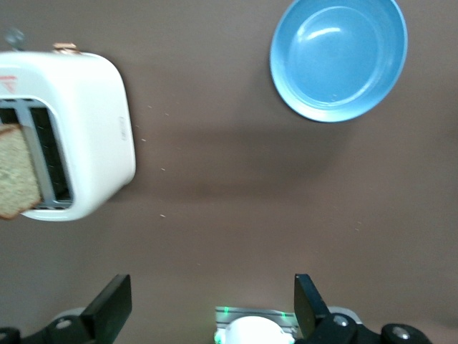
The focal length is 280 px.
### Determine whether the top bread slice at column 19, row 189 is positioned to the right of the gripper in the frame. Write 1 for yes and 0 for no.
0

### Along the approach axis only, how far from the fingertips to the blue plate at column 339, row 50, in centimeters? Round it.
29 cm

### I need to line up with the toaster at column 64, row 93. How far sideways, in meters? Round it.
left by 0.19 m

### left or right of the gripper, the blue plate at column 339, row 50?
right

